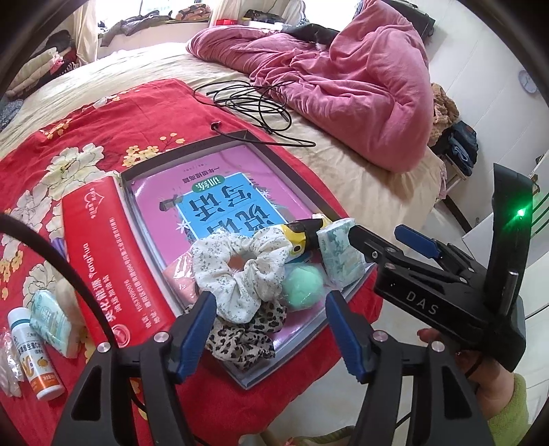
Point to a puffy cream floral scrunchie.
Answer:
(240, 271)

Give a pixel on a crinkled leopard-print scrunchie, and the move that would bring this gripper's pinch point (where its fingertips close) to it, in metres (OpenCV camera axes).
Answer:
(244, 336), offset (-0.024, 0.048, 0.036)

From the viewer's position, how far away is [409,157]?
0.368 metres

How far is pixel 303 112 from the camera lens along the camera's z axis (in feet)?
1.537

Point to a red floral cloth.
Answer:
(103,130)

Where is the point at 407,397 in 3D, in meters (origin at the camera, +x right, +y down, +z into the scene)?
(0.672, 0.784, 0.664)

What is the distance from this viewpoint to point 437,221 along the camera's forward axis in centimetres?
138.3

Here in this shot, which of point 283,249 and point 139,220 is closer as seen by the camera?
point 283,249

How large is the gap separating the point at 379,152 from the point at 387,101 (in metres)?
0.127

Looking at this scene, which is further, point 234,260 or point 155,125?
point 155,125

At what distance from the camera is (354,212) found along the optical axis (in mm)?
349

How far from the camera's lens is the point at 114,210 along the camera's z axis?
0.487ft

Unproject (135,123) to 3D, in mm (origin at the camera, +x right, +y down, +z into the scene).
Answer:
(-298, -253, 333)

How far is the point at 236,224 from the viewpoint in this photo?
267mm

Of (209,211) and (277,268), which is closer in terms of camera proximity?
(277,268)

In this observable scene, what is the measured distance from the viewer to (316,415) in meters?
0.545

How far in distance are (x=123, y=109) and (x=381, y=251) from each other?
1.925 ft

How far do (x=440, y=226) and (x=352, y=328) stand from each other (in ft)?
6.183

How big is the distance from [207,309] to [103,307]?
8.6cm

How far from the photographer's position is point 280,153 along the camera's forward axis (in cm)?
35.1
